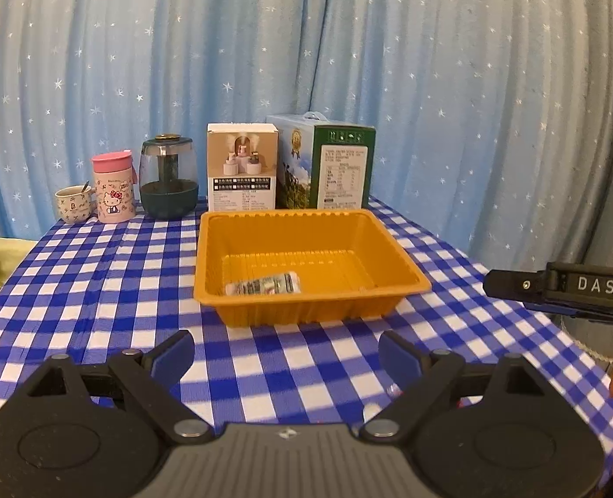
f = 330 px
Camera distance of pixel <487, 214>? 104 cm
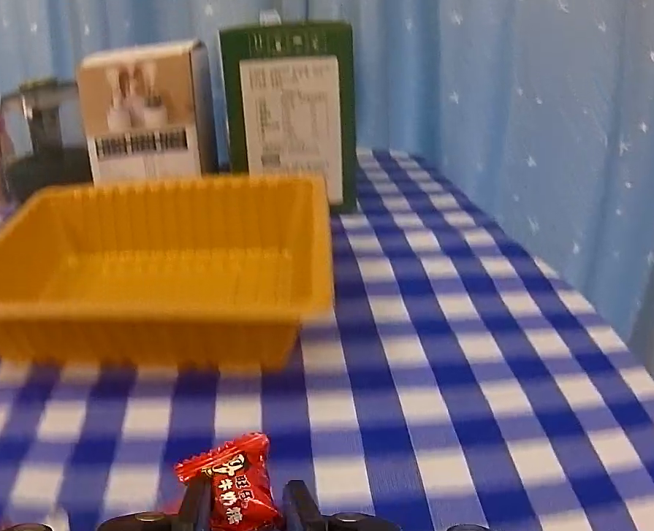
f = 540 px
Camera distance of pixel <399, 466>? 28 cm
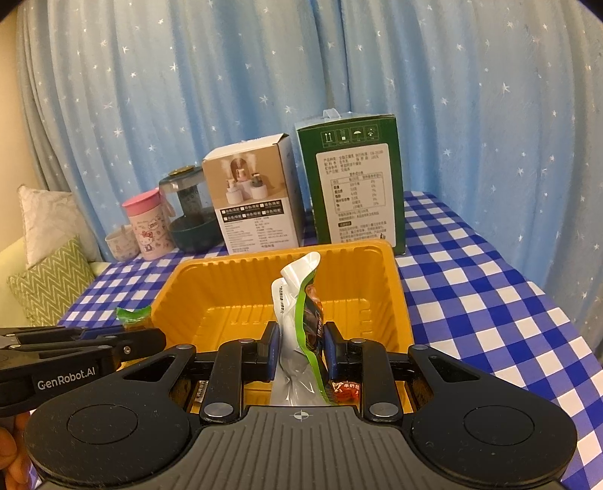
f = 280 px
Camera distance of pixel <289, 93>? 52 cm
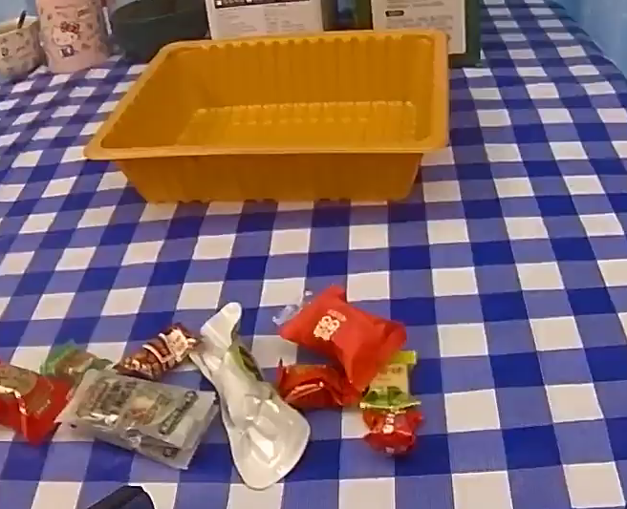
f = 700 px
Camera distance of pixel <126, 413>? 37 cm
